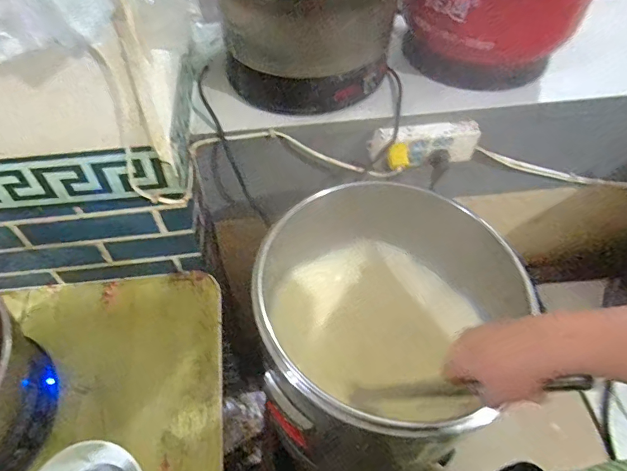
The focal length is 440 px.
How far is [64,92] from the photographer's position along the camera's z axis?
0.46m

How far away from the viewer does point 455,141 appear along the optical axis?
2.575 feet

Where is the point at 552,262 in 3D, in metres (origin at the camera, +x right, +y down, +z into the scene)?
(0.575, 0.057, 1.165)

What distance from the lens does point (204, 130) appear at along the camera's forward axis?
2.346 ft

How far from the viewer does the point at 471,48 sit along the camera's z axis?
2.383 ft

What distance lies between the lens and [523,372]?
0.43 metres

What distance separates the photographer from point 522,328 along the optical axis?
1.364ft

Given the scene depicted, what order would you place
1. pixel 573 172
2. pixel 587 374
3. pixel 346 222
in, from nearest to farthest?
pixel 587 374, pixel 346 222, pixel 573 172

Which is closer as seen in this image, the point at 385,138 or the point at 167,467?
the point at 167,467

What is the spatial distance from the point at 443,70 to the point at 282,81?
30.8 centimetres

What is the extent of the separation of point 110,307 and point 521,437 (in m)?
0.86

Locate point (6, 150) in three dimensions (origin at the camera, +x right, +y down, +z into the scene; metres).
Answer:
(-0.395, -0.109, 0.521)

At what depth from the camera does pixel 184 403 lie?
0.69 metres

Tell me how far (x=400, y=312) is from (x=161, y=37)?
0.62 m

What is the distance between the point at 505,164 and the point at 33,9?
839 mm

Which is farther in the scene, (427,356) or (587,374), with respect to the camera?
(427,356)

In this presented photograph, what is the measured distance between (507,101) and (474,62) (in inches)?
3.91

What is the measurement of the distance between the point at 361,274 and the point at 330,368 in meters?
0.18

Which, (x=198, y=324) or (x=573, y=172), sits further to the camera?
(x=573, y=172)

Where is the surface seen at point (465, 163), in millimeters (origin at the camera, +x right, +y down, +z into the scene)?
(282, -139, 857)

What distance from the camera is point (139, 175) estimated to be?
578 millimetres

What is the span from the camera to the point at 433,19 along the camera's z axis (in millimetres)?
711

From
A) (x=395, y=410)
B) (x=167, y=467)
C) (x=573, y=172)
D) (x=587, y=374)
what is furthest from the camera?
(x=573, y=172)
